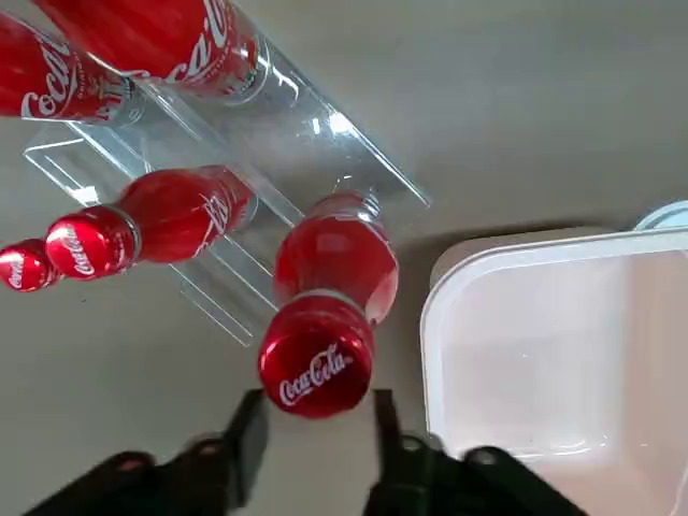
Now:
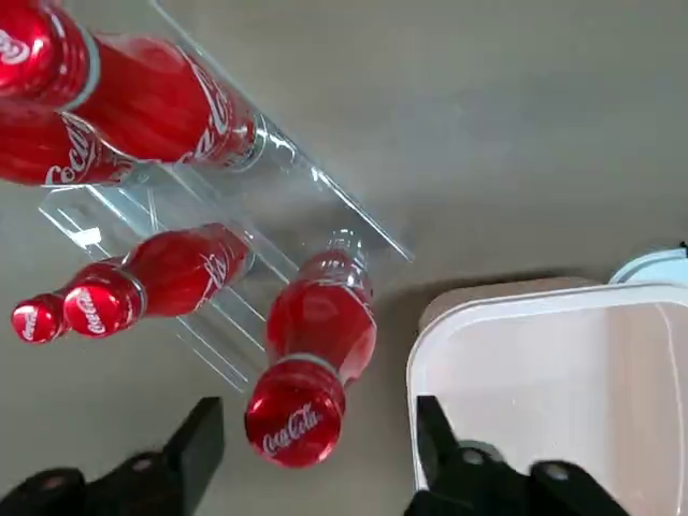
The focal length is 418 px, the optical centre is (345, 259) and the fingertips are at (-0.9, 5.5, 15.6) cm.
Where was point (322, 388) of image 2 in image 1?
[349, 326]
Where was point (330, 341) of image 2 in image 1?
[352, 276]
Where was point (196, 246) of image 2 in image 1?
[195, 185]
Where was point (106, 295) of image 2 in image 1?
[94, 231]
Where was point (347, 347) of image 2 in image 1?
[372, 283]
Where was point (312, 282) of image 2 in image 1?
[326, 217]
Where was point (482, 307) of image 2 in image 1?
[501, 255]
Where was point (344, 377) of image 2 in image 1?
[369, 317]
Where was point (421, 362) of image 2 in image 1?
[438, 312]
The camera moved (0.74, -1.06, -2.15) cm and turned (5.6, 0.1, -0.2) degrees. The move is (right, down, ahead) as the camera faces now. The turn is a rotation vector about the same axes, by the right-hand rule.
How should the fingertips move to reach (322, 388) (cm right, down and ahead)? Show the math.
Match in image 1: (349, 326)
Lens distortion: small
Corrected for the turn = (349, 326) rotated by (-5.6, -0.1, 0.2) degrees = (348, 369)
Parallax in x = 348 - 322 = 26 px
Pixels from centre = 348 - 345 = 3 px
Depth = (focal length * move right - pixels from centre * move ahead) / parallax = (418 * 0.74 - 3 * (-2.15)) / 26 = (309.32 - (-6.45)) / 26 = 315.77 / 26 = 12.1 cm
Right of the camera = (x - centre x) * depth / focal length = (322 - 345) * 12.1 / 418 = -0.7 cm
Down from the camera = (y - centre y) * depth / focal length = (388 - 259) * 12.1 / 418 = 3.7 cm
Offset = (right, down, depth) - fingertips = (-0.7, 3.7, 12.1) - (-0.9, 5.5, 15.6) = (0.2, -1.8, -3.5) cm
Would the fingertips close on that exact spot? no
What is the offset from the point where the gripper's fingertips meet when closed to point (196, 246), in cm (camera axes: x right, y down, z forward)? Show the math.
Match in image 1: (195, 185)
Lens distortion: small
Corrected for the turn = (195, 185) rotated by (-5.6, -0.1, 0.2) degrees = (196, 226)
Parallax in y = 226 - 246 = -20 px
Pixels from centre = 226 - 259 = -33 px
Depth = (focal length * move down - pixels from centre * move ahead) / parallax = (418 * (-1.06) - (-33) * (-2.15)) / (-20) = (-443.08 - 70.95) / (-20) = -514.03 / (-20) = 25.7 cm
Right of the camera = (x - centre x) * depth / focal length = (196 - 345) * 25.7 / 418 = -9.2 cm
Down from the camera = (y - centre y) * depth / focal length = (246 - 259) * 25.7 / 418 = -0.8 cm
Offset = (right, down, depth) - fingertips = (-9.2, -0.8, 25.7) - (-0.9, 5.5, 15.6) = (-8.3, -6.3, 10.1) cm
Would the fingertips close on that exact spot? no
